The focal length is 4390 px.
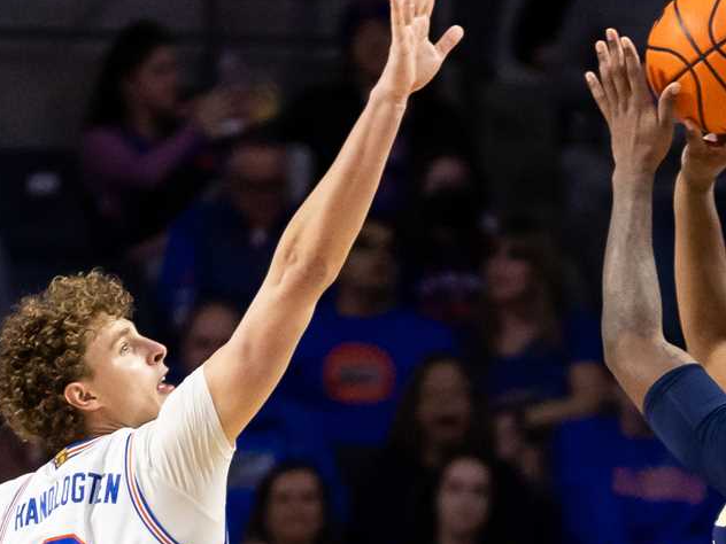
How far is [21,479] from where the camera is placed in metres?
8.37

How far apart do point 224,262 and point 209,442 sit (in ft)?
33.9

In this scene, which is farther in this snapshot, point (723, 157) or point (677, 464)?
point (677, 464)

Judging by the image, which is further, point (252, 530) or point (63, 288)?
point (252, 530)

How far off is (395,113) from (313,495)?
780cm

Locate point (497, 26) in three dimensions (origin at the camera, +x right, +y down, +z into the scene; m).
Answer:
(0.65, -1.18, 21.10)

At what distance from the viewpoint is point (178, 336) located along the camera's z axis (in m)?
17.3

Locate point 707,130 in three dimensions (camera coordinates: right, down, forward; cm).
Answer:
(68, -28, 866)

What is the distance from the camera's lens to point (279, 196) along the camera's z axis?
1781 cm

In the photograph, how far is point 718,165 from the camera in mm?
8617

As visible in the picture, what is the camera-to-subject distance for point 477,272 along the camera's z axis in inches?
709

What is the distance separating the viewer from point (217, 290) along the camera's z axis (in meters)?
17.7

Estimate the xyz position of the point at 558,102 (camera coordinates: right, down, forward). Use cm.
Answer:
(86, -75, 1939)

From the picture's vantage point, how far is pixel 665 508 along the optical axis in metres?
16.2

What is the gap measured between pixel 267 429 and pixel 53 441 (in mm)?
8143

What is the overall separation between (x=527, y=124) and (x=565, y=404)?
3.84 m

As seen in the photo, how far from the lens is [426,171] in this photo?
18196mm

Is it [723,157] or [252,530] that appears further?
[252,530]

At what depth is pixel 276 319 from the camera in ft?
24.3

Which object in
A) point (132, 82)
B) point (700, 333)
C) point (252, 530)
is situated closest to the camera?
point (700, 333)

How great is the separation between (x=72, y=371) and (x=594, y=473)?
8.38m

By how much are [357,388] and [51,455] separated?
27.6ft

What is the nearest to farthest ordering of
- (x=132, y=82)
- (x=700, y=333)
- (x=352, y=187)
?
(x=352, y=187) → (x=700, y=333) → (x=132, y=82)
